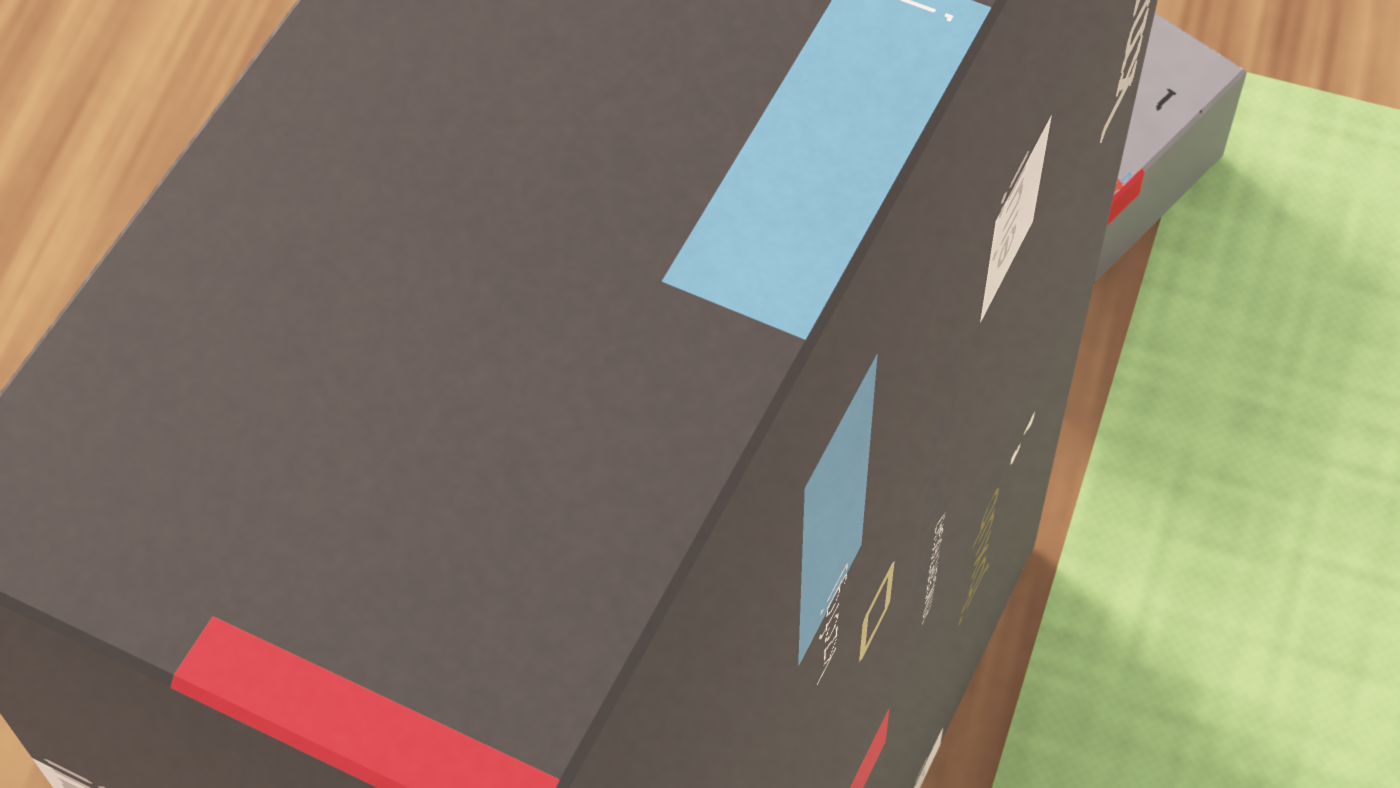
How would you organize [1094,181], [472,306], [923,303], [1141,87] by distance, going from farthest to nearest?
[1141,87] → [1094,181] → [923,303] → [472,306]

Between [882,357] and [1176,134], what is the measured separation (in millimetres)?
251

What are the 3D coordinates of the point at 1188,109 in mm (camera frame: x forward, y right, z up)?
(461, 98, 57)

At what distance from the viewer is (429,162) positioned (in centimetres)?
20.3

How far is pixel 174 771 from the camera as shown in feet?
0.659

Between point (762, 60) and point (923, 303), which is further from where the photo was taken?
point (923, 303)

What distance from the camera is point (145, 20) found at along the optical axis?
1.698ft

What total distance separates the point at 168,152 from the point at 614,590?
34.2 cm

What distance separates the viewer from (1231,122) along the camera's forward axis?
480 millimetres

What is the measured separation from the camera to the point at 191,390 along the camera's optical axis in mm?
192

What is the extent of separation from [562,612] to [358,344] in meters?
0.031

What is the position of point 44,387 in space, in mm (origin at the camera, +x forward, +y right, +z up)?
(192, -55, 1)

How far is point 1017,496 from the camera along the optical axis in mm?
382

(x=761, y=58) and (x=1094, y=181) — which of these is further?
(x=1094, y=181)

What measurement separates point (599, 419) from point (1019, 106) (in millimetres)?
73

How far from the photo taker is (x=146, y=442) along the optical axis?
18.9 cm

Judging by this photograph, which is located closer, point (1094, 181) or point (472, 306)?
point (472, 306)

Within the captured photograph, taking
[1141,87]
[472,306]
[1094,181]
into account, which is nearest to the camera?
[472,306]

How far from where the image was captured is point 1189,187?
1.593 ft

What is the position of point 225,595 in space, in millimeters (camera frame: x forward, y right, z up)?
(182, -38, -16)

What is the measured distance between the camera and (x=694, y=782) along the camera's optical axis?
0.717ft

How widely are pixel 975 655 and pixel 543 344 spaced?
24.1 centimetres

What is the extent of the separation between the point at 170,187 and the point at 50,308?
0.289 metres
